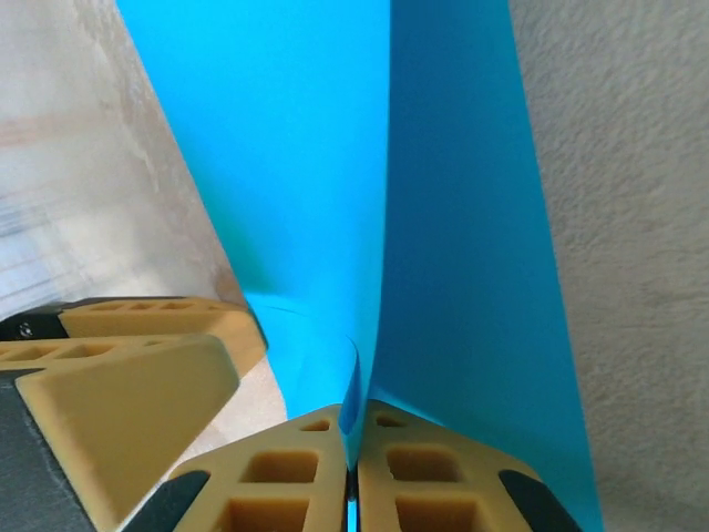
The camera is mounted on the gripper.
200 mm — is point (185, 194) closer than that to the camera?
yes
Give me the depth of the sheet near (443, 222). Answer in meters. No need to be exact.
0.07 m
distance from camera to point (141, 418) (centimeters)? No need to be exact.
9 cm
